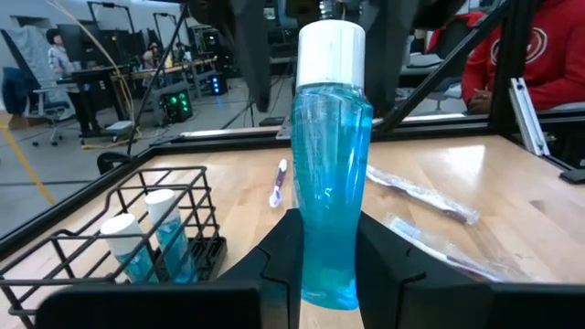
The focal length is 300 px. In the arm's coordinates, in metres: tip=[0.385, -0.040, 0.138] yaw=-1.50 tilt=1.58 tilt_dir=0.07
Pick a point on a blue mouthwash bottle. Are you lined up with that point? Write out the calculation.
Blue mouthwash bottle: pixel (326, 164)
Spot straight below the gripper: (322, 218)
Gap right in the picture ≈ 0.001 m
Gap up in the picture ≈ -0.012 m (as if seen from straight overhead; perspective puts the point's pixel above the landing spot)
Picture right, in the arm's axes = (cos(yaw), sin(yaw)) = (cos(-1.50), sin(-1.50)) = (0.071, -0.997)
Picture up, in the arm's axes = (-sin(yaw), cos(yaw)) = (0.997, 0.071)
Move = gap right × picture right + gap up × picture up = 0.001 × (0.071, -0.997) + (-0.012) × (0.997, 0.071) = (-0.012, -0.002) m
Target = tip + move = (0.385, -0.040) + (-0.012, -0.002) = (0.373, -0.042) m
Distance to move = √((-0.012)² + (-0.002)²) = 0.012 m
Lined up (within 0.02 m)? 0.012 < 0.02, so yes
